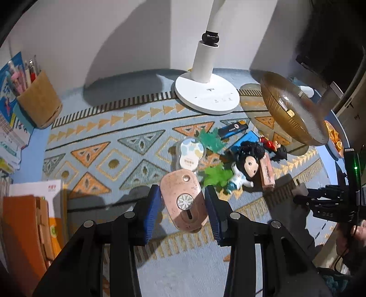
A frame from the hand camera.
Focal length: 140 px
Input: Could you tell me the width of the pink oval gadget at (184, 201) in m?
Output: 0.033
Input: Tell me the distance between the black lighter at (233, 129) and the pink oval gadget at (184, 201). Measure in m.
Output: 0.194
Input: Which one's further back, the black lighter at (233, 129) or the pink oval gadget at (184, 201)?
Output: black lighter
